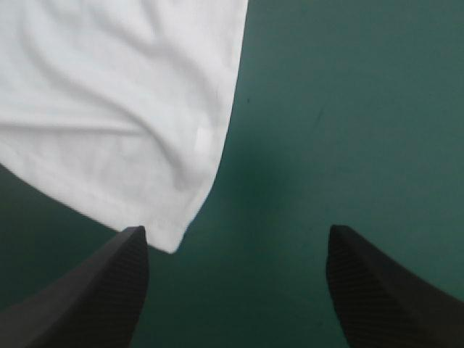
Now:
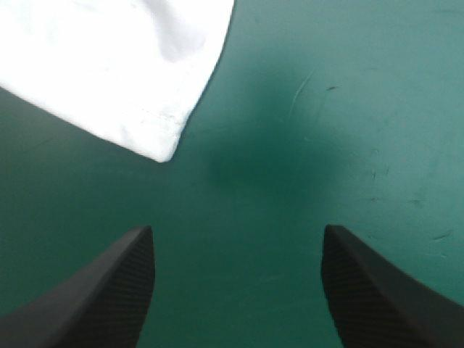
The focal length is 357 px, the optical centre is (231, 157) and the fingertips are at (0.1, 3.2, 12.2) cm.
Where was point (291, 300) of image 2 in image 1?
out of view
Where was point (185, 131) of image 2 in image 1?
[187, 232]
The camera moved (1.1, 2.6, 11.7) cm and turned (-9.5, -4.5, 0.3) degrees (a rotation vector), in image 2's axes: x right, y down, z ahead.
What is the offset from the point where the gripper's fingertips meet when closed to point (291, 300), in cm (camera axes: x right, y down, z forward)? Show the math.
In image 1: out of view, so can't triangulate
Depth by eye: about 19.8 cm
Right of the camera = (x - centre x) * depth / focal length = (291 - 231) * 19.8 / 357 = 3.3 cm
Down from the camera = (y - centre y) * depth / focal length = (300 - 157) * 19.8 / 357 = 7.9 cm
From the fingertips = (right, down, depth) - fingertips = (3.3, 7.9, 19.8) - (0.1, 3.2, 12.2) = (3.2, 4.7, 7.6) cm
Between the fingers? no
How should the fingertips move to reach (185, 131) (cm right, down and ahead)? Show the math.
In image 1: (187, 232)
Lens distortion: small
Corrected for the turn = (187, 232) rotated by (9.5, 4.5, -0.3) degrees = (216, 172)
Parallax in y = 172 - 131 = 41 px
Pixels from centre = 172 - 157 = 15 px
Depth = (focal length * move down - pixels from centre * move ahead) / parallax = (357 * 2.6 - 15 * 11.7) / 41 = (928.2 - 175.5) / 41 = 752.7 / 41 = 18.4 cm
Right of the camera = (x - centre x) * depth / focal length = (185 - 231) * 18.4 / 357 = -2.4 cm
Down from the camera = (y - centre y) * depth / focal length = (131 - 157) * 18.4 / 357 = -1.3 cm
From the fingertips = (right, down, depth) - fingertips = (-2.4, -1.3, 18.4) - (0.1, 3.2, 12.2) = (-2.5, -4.5, 6.2) cm
Between the fingers? no
